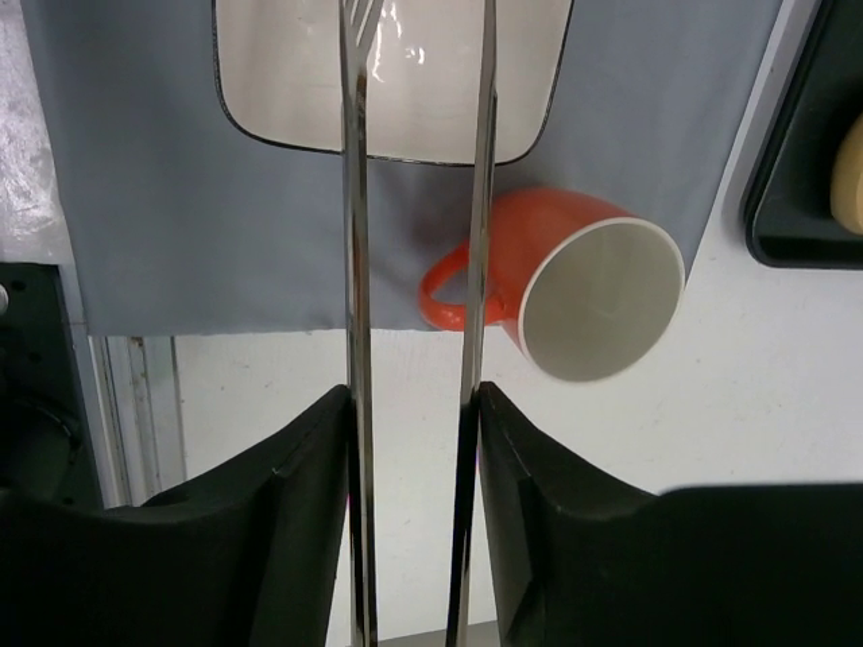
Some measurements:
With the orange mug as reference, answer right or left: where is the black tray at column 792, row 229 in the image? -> right
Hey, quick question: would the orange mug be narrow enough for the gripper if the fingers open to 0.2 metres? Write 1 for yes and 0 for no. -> 1
